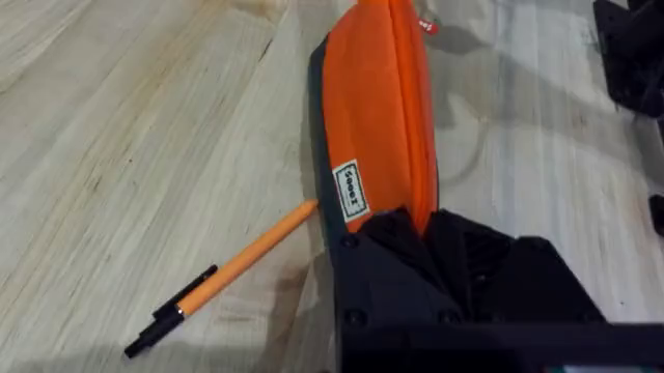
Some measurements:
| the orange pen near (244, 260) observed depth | 0.237 m. |
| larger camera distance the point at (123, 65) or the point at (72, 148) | The point at (123, 65). |
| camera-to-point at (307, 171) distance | 0.286 m. |
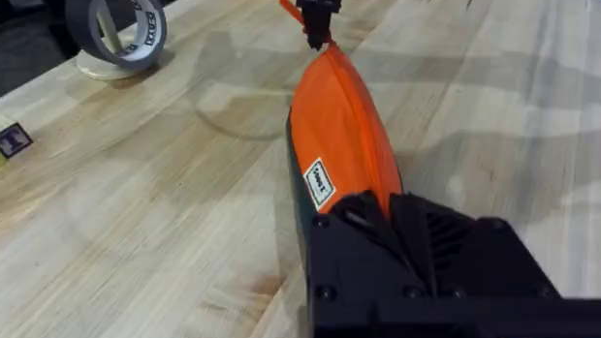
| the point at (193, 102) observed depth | 0.416 m. |
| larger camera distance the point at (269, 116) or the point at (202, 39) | The point at (202, 39). |
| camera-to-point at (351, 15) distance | 0.559 m. |
